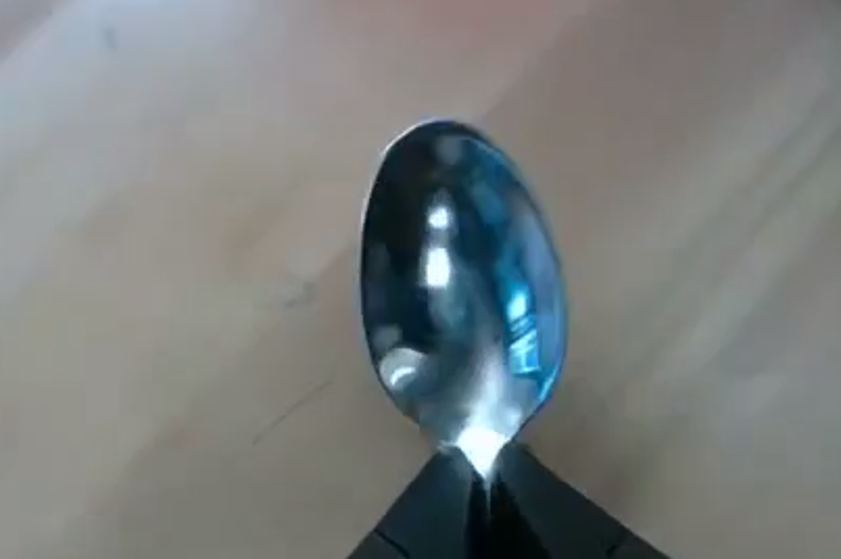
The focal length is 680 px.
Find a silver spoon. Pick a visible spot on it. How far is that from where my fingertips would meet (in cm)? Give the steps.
Where the fingertips would meet: at (486, 481), depth ≈ 11.0 cm
Silver spoon: at (460, 276), depth ≈ 11.6 cm
Forward = object depth − fingertip depth = 11.6 − 11.0 = 0.6 cm
Right of the fingertips ≈ -0.4 cm
Down from the fingertips ≈ -3.4 cm
Distance = √(forward² + right² + down²) = √(0.6² + (-0.4)² + (-3.4)²) = 3.5 cm
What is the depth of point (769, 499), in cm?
11.4
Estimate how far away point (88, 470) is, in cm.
12.6
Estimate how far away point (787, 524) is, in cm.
11.3
